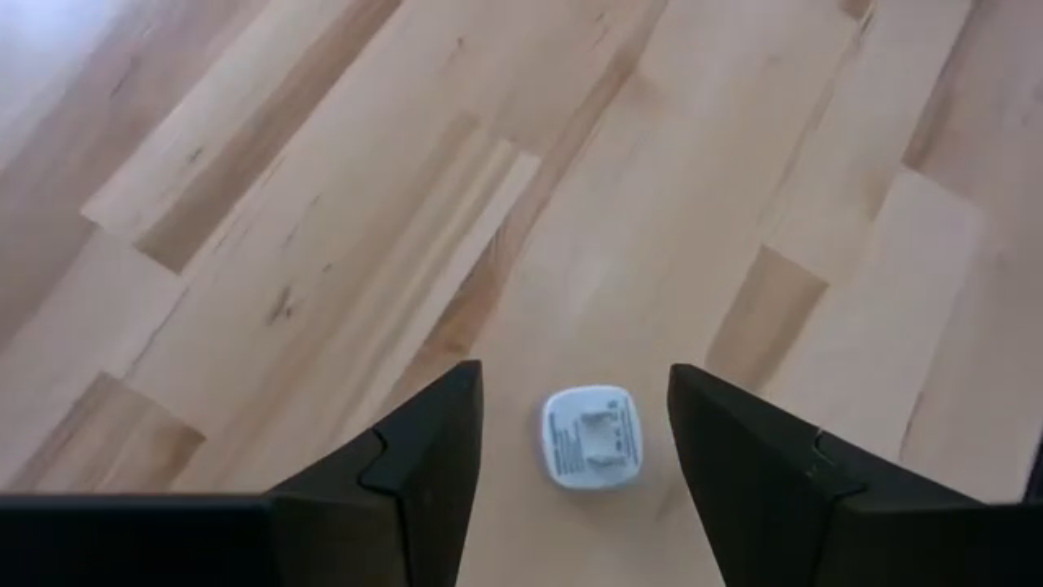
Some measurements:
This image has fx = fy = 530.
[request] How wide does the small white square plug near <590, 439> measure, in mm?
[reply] I'd estimate 30 millimeters.
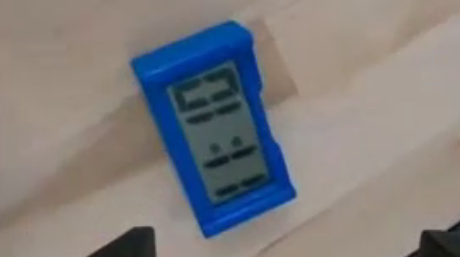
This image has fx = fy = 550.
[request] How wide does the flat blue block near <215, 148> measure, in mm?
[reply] I'd estimate 32 millimeters.
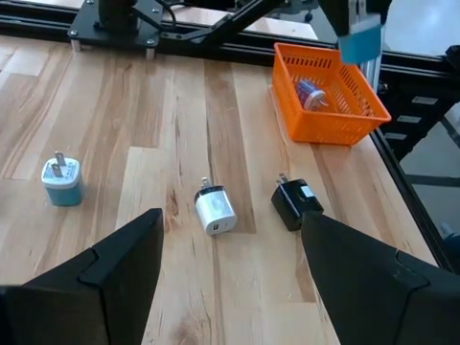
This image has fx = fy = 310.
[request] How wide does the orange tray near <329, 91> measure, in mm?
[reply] I'd estimate 129 millimeters.
